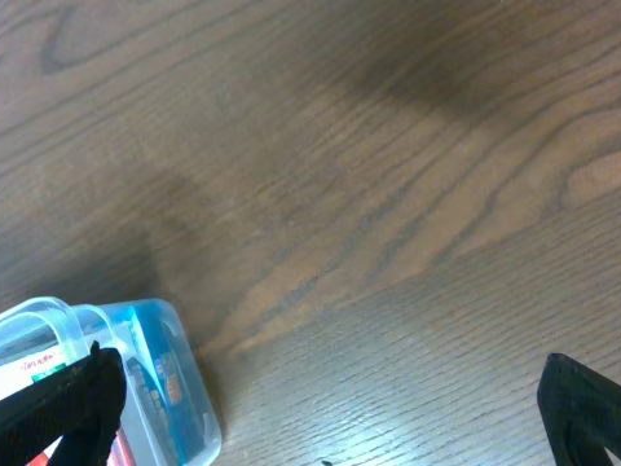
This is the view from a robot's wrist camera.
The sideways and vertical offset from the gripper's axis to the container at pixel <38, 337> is 15.6 cm left and 7.1 cm down.
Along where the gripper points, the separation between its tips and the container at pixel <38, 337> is 10.4 cm.
